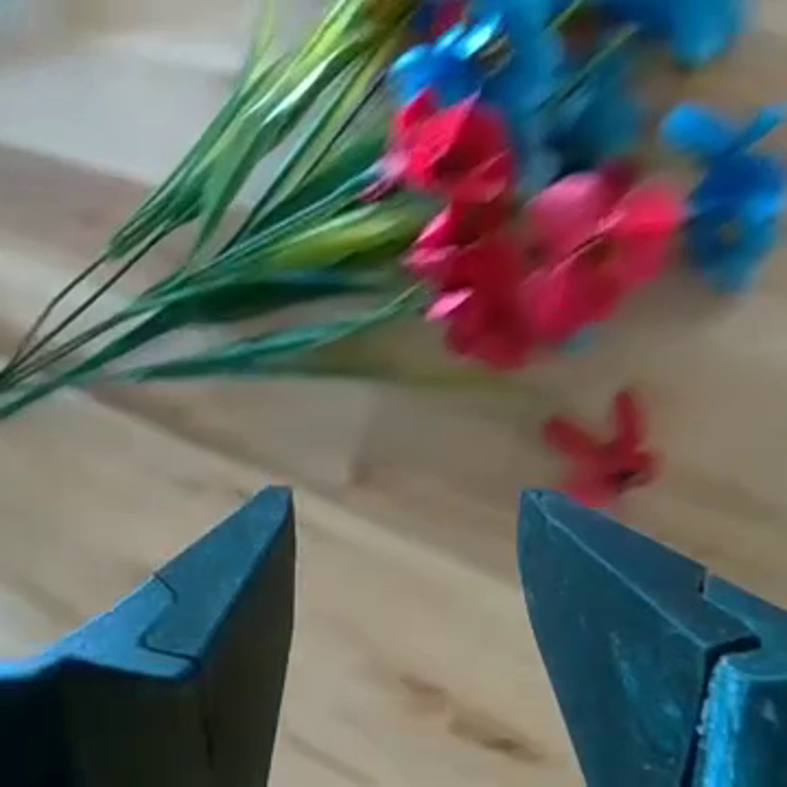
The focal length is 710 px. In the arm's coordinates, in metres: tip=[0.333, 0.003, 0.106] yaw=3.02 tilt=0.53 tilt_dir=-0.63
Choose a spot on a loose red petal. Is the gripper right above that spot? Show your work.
Loose red petal: pixel (593, 451)
Spot straight below the gripper: (566, 420)
Error right in the picture ≈ 0.008 m
Error up in the picture ≈ -0.008 m
Picture right, in the arm's axes = (cos(yaw), sin(yaw)) = (cos(3.02), sin(3.02)) = (-0.993, 0.121)
Picture up, in the arm's axes = (-sin(yaw), cos(yaw)) = (-0.121, -0.993)
Move = error right · picture right + error up · picture up = 0.008 · (-0.993, 0.121) + (-0.008) · (-0.121, -0.993) = (-0.007, 0.009) m
New position = tip + move = (0.333, 0.003) + (-0.007, 0.009) = (0.326, 0.012) m
Distance to move = √((-0.007)² + 0.009²) = 0.011 m
Lined up (within 0.02 m)? 0.011 < 0.02, so yes
